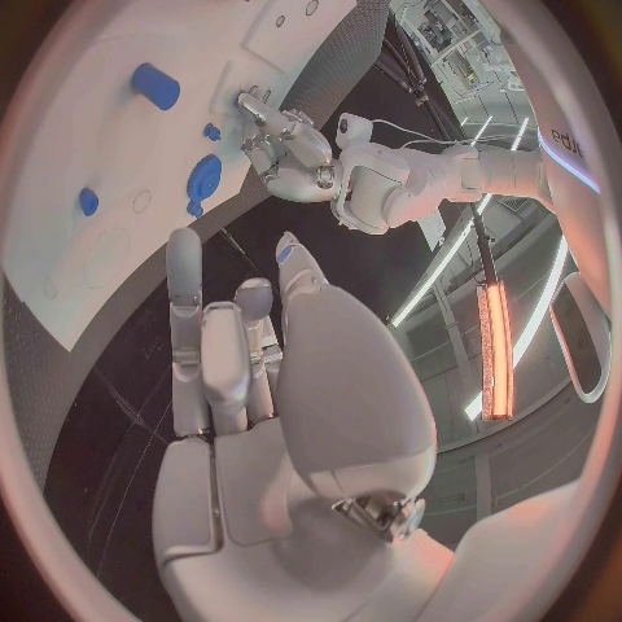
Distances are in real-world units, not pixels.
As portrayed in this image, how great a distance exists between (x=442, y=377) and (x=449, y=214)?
7.659 ft

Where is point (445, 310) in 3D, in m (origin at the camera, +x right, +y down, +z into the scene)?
(2.184, -0.001, 2.229)

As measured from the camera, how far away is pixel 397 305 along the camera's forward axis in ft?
4.03

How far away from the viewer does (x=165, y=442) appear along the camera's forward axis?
1.692ft

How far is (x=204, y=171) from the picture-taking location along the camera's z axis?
0.18m

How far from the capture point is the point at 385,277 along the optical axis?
3.760ft

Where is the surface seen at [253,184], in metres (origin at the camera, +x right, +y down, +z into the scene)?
(-0.143, -0.277, 0.422)

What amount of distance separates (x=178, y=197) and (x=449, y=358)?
338.3 centimetres

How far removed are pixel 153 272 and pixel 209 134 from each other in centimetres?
20.7

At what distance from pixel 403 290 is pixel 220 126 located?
52.28 inches

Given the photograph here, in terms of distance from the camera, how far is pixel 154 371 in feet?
1.89

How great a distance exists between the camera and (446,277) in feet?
8.10

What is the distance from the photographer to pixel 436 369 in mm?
2460

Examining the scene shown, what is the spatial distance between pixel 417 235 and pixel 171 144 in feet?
4.28

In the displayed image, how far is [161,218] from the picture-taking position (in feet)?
0.58

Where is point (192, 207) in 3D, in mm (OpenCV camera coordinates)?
(-174, -127, 219)

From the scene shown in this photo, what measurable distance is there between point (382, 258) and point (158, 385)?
1.38 m

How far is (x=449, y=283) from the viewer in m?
2.48
